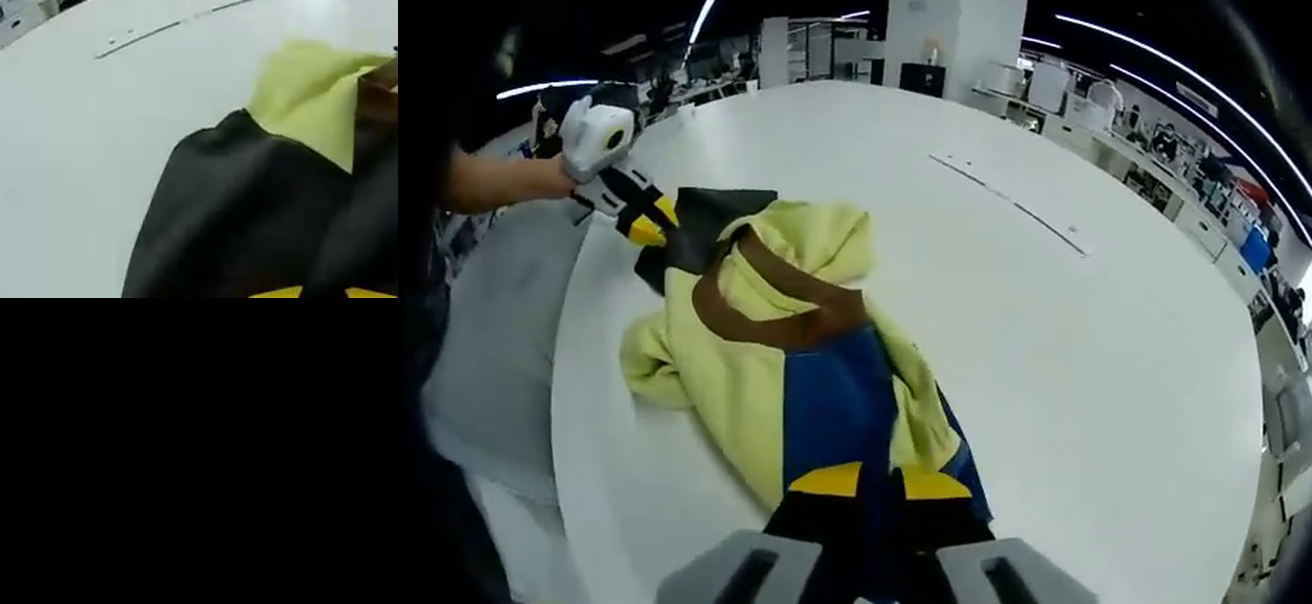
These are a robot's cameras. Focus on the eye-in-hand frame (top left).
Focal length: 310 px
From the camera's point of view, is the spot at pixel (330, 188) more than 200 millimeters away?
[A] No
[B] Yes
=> [A]
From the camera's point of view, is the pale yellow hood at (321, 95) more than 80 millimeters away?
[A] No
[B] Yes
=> [B]
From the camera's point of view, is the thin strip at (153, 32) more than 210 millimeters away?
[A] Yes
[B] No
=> [A]
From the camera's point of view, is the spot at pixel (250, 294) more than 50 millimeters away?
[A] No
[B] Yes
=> [B]
